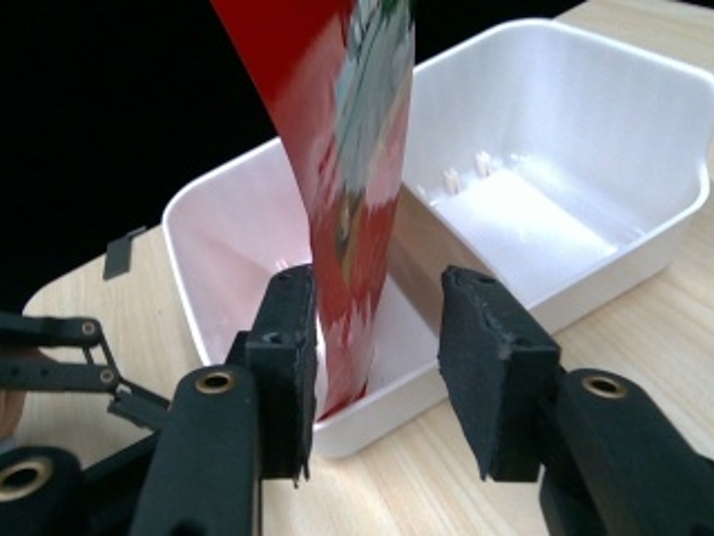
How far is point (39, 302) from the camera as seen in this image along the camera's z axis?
377 millimetres

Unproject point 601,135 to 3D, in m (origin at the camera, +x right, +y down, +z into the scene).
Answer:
(0.133, -0.072, 0.270)

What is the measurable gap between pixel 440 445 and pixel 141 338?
212 millimetres

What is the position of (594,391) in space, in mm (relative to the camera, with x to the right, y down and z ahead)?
(32, 17, 68)

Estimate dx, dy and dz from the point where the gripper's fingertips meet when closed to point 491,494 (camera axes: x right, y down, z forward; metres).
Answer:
(0.054, 0.090, 0.096)

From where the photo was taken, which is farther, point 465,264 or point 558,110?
point 558,110

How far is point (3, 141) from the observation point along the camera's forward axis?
701mm

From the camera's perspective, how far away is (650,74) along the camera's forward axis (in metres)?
0.23

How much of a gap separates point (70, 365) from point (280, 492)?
0.370ft

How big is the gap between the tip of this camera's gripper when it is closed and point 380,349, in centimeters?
16.2

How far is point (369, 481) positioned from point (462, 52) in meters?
0.23

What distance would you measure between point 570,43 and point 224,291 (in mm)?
227

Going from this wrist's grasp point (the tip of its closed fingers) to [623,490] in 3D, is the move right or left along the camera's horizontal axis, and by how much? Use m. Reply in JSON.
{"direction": "right", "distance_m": 0.025}

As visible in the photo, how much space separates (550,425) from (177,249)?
20.2cm

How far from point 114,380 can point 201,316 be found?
4.9cm

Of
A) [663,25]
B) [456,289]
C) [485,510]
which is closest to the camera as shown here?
[456,289]

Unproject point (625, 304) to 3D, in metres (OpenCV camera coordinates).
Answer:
(0.135, 0.019, 0.251)

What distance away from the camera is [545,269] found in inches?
10.92

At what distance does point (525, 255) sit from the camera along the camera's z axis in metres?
0.29

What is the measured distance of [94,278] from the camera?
378 millimetres

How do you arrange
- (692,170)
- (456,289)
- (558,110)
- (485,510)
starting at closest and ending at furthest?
(456,289) < (485,510) < (692,170) < (558,110)

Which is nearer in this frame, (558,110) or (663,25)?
(558,110)

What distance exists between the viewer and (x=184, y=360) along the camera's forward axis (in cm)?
30.1

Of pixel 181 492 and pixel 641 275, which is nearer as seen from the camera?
pixel 181 492

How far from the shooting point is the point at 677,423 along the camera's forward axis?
0.21 metres

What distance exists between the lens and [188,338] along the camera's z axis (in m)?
0.31

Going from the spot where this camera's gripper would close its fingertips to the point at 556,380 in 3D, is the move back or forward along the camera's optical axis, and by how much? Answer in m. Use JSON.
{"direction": "back", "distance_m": 0.040}
